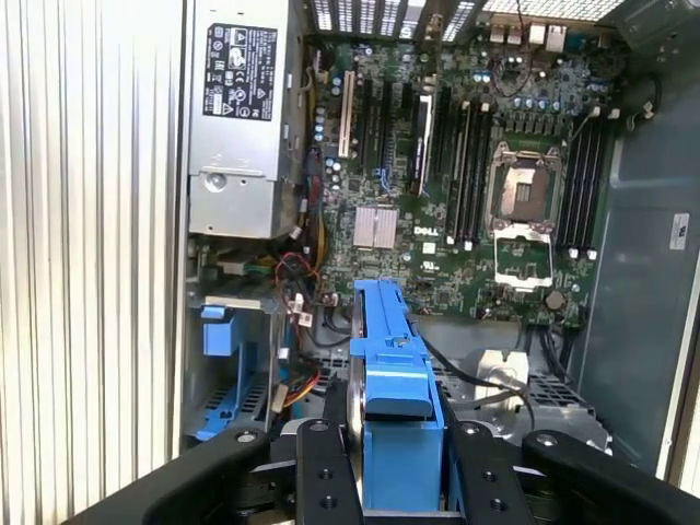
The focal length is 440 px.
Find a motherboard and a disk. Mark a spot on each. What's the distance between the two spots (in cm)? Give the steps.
Motherboard: pixel (481, 164), depth: about 46.5 cm
Disk: pixel (394, 383), depth: about 11.5 cm
Difference in the image plane: about 19.3 cm
Depth difference = 46.5 - 11.5 = 35.0 cm
Straight-line distance = sqrt(difference in the image plane^2 + depth difference^2) = sqrt(19.3^2 + 35.0^2) = 40.0 cm
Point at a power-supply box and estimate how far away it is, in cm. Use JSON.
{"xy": [242, 121], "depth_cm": 31.8}
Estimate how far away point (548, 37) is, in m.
0.42
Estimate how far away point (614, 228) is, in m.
0.46
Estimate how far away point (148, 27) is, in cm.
47.4
